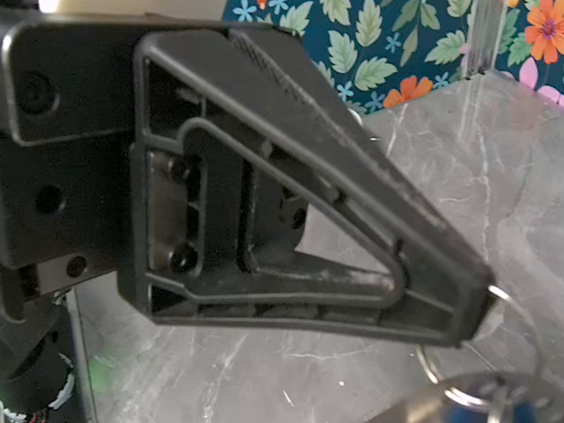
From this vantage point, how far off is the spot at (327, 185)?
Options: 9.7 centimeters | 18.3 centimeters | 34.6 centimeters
9.7 centimeters
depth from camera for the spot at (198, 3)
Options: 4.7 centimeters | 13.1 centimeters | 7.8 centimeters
13.1 centimeters
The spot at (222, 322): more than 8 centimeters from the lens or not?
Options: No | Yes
Yes
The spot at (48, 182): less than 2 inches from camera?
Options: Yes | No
No
